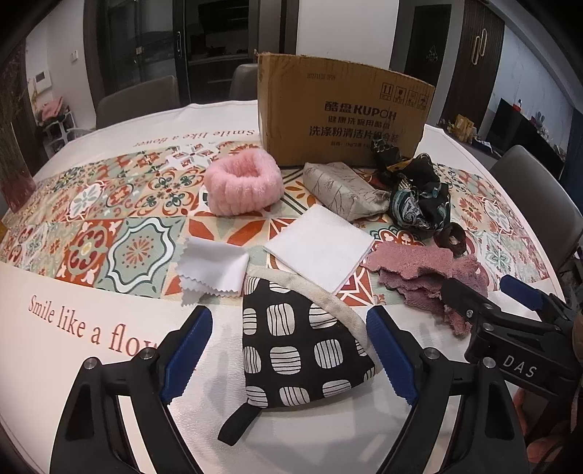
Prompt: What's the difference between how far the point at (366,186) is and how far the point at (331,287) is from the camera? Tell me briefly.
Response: Around 7.7 cm deeper.

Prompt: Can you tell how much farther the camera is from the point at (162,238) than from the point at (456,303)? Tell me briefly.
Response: By about 9.4 cm.

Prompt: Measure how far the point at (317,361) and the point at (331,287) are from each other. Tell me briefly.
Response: Around 7.9 cm.

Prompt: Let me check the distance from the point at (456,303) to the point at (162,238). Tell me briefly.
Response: Looks like 26.0 cm.

